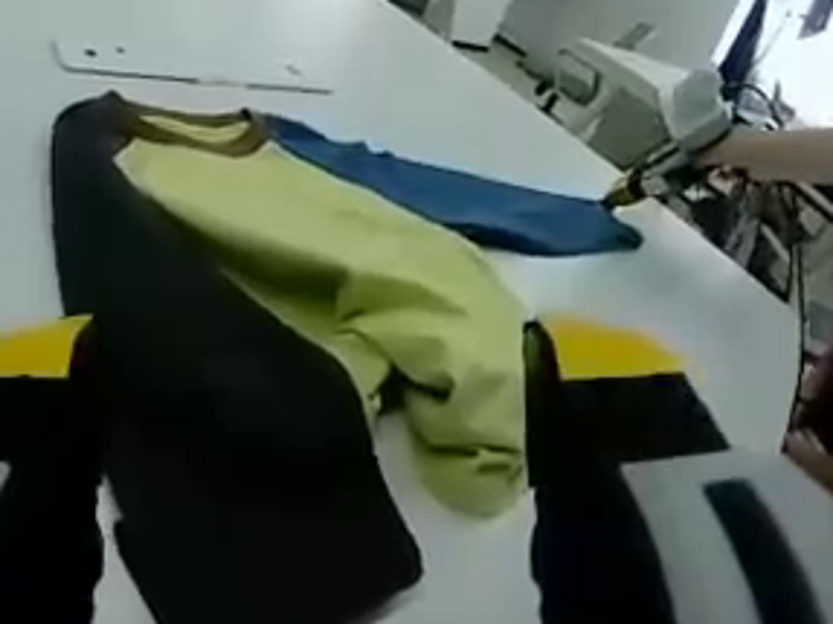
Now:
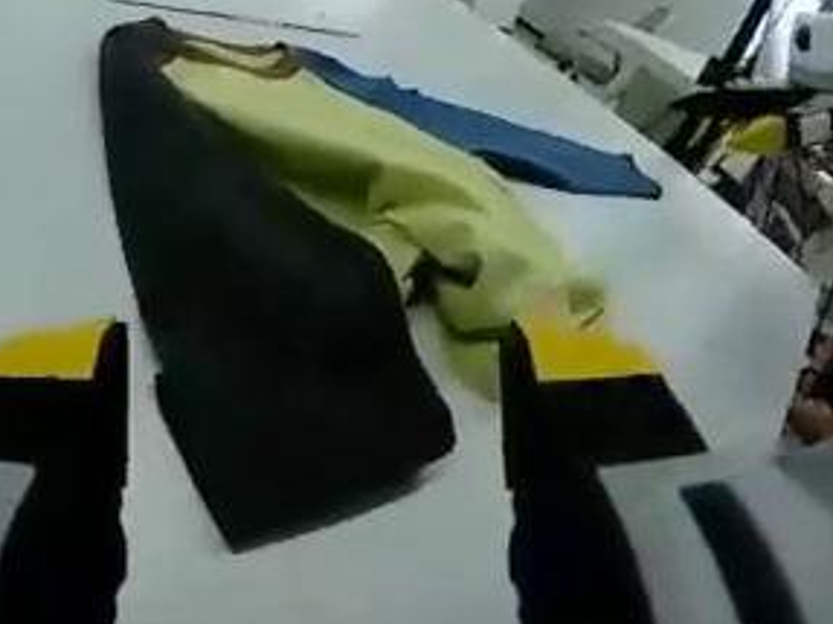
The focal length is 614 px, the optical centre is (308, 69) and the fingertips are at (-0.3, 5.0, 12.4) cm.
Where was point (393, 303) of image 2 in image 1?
[358, 422]
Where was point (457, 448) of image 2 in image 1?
[424, 578]
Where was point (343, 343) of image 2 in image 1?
[305, 466]
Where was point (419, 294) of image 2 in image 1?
[387, 407]
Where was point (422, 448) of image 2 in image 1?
[387, 580]
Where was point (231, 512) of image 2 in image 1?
out of view
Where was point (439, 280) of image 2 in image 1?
[410, 393]
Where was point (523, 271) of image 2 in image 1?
[498, 388]
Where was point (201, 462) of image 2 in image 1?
[163, 602]
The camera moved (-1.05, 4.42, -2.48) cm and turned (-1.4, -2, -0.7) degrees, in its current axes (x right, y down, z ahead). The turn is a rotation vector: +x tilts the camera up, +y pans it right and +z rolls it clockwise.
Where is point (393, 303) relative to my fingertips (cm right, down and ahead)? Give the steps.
Same point in image 1: (358, 422)
Lens distortion: too large to triangulate
Depth: about 26.0 cm
Right of the camera: about 3.8 cm
Down from the camera: about 10.5 cm
From the fingertips = (right, down, depth) - fingertips = (3.8, 10.5, 26.0) - (-0.3, 5.0, 12.4) = (4.1, 5.5, 13.6) cm
Would the fingertips close on that exact spot? no
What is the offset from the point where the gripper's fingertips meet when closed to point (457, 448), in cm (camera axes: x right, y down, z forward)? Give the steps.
Same point in image 1: (424, 578)
Lens distortion: too large to triangulate
Depth: about 22.2 cm
Right of the camera: about 6.4 cm
Down from the camera: about 16.3 cm
From the fingertips = (right, down, depth) - fingertips = (6.4, 16.3, 22.2) - (-0.3, 5.0, 12.4) = (6.7, 11.3, 9.8) cm
Would the fingertips close on that exact spot? no
